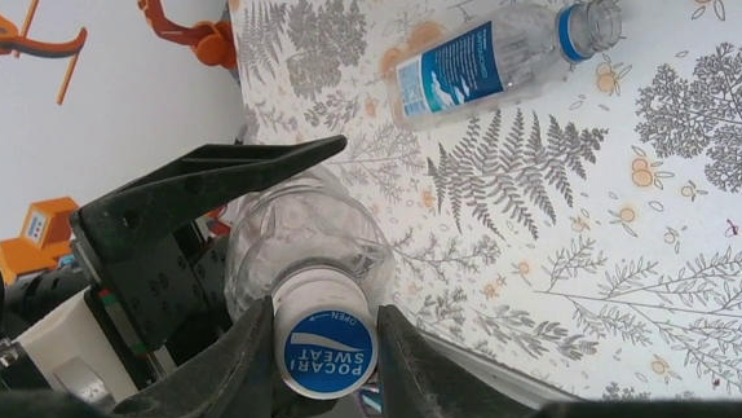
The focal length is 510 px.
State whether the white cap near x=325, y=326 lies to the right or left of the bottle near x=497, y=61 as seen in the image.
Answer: left
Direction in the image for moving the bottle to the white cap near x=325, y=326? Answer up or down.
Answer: down
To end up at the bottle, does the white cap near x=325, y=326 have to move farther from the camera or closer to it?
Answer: farther
